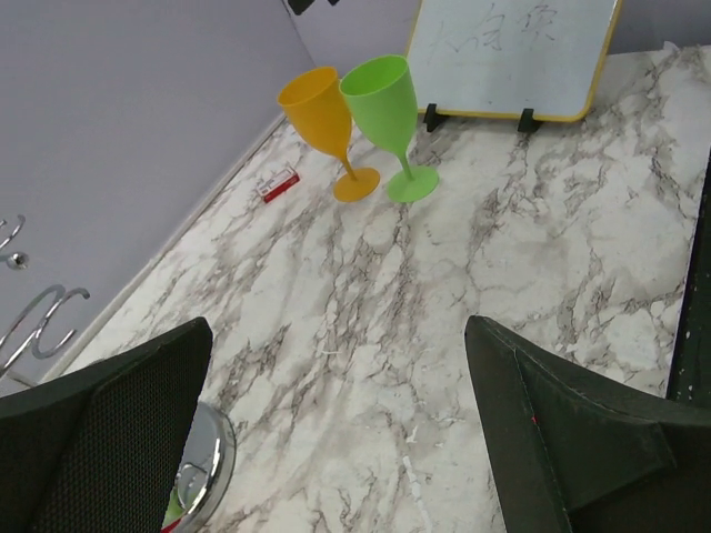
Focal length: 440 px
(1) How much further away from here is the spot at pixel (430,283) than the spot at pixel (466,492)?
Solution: 5.7 in
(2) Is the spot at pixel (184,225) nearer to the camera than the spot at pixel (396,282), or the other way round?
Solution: the spot at pixel (396,282)
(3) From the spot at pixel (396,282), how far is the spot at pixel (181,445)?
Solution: 15.7 in
